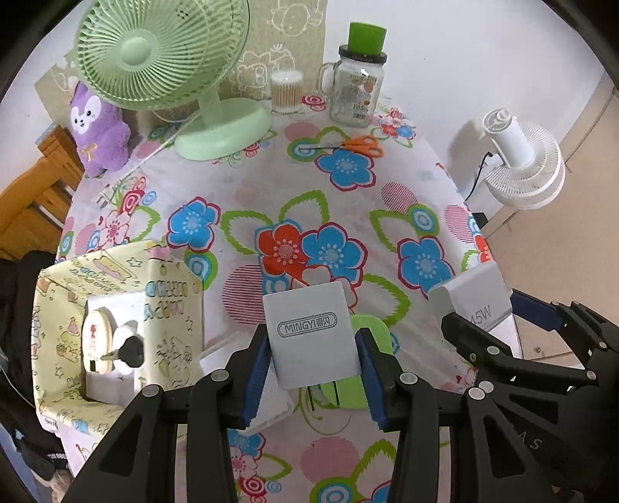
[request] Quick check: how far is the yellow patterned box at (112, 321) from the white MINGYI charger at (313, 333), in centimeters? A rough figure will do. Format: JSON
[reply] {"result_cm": 26}
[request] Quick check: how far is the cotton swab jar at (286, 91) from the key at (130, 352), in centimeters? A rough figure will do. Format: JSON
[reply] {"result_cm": 43}
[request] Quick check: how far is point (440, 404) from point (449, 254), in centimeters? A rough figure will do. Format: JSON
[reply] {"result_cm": 25}
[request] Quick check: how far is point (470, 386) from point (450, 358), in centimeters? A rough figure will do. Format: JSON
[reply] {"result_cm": 5}
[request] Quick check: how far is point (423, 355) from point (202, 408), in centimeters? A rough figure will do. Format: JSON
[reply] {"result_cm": 23}
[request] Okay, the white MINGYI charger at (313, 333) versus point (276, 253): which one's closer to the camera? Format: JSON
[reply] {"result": "white MINGYI charger at (313, 333)"}
